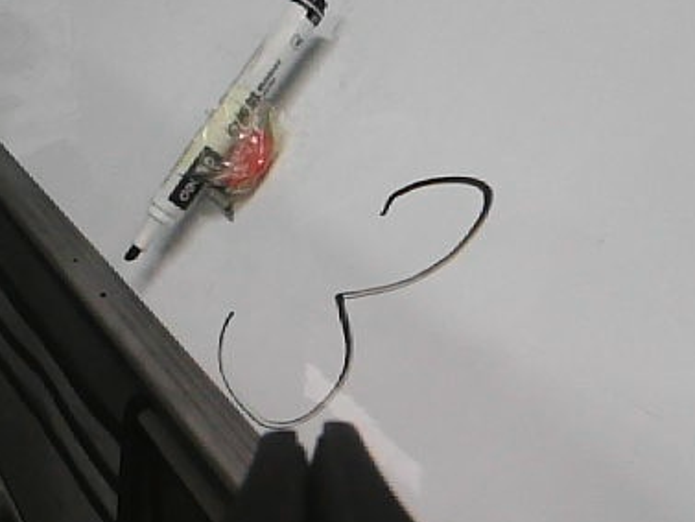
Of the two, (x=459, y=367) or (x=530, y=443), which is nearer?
(x=530, y=443)

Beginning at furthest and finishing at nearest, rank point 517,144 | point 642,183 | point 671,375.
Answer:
point 517,144 → point 642,183 → point 671,375

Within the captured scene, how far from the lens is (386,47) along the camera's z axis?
379 mm

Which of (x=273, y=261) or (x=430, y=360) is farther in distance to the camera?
(x=273, y=261)

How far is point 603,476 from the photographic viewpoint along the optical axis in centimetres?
25.4

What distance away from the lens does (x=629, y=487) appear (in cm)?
25.0

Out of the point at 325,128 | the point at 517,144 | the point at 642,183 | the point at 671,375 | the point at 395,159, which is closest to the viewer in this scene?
the point at 671,375

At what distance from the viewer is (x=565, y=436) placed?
0.265m

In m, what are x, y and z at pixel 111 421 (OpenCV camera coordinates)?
(-0.118, 0.080, 0.449)

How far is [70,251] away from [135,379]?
9.0cm

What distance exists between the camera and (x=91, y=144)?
0.465 metres

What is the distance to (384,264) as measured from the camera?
328 millimetres

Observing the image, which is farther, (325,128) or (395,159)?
(325,128)

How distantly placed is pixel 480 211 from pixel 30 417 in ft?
1.496

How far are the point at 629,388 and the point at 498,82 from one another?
0.130 metres

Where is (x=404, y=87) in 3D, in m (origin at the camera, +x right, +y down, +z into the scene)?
(0.023, -0.070, 0.363)

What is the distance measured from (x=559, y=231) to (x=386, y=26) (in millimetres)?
136

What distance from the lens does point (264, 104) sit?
15.09 inches

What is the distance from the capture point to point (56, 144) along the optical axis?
1.589 ft

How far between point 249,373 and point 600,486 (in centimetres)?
13.7

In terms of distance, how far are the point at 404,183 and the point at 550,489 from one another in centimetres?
12.8

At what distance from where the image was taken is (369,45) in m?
0.385

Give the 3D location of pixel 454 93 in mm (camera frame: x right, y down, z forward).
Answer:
(41, -64, 347)
